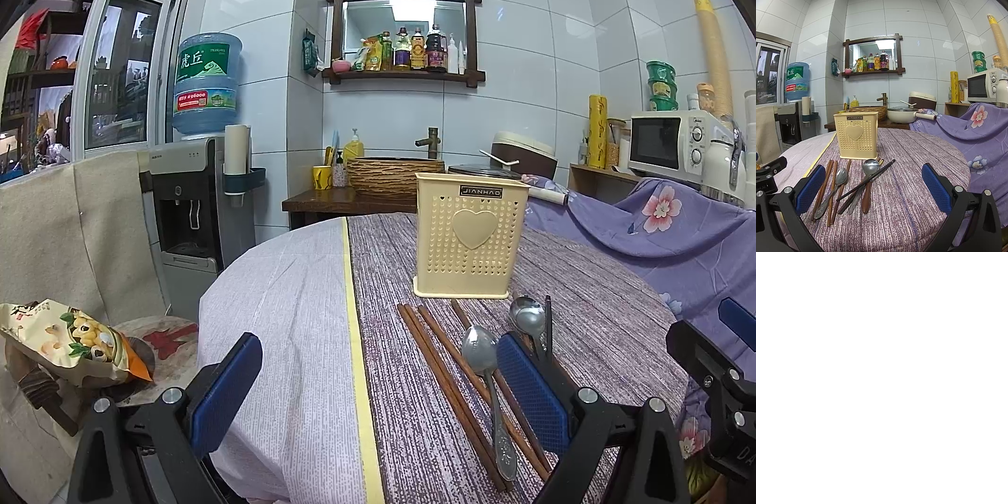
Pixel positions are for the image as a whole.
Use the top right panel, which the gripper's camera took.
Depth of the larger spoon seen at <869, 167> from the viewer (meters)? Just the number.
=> 0.295
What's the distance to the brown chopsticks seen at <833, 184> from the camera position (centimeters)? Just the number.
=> 24.1
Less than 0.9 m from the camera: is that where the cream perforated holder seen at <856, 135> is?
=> Yes.
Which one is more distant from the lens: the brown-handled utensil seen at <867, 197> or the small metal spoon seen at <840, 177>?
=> small metal spoon
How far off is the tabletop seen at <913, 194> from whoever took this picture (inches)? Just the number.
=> 8.6
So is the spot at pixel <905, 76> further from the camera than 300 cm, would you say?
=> No.
